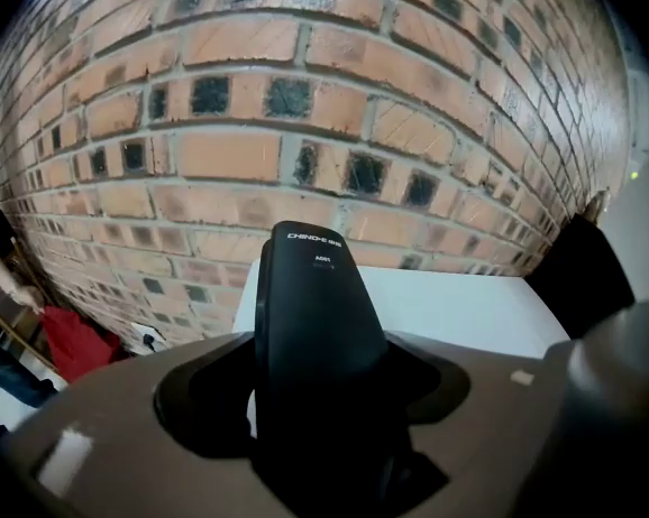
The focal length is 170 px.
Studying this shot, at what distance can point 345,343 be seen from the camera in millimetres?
93

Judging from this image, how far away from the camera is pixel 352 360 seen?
8.7 cm

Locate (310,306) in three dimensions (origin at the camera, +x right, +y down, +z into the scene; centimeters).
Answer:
(-0.8, 2.9, 10.0)

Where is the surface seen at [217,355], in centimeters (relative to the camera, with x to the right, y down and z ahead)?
(-5.5, 5.1, 7.2)

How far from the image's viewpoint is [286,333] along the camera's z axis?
0.289 ft

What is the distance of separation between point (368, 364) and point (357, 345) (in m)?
0.013

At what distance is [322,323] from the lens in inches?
3.80

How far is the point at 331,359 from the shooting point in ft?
0.279

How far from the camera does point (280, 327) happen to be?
0.089 m

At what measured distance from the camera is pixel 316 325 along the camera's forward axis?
0.312 ft

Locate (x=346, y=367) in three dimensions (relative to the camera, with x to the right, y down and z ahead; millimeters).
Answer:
(12, 60, 84)

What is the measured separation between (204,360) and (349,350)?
0.255 ft

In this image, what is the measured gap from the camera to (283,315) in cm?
9.4

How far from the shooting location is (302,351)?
0.084m
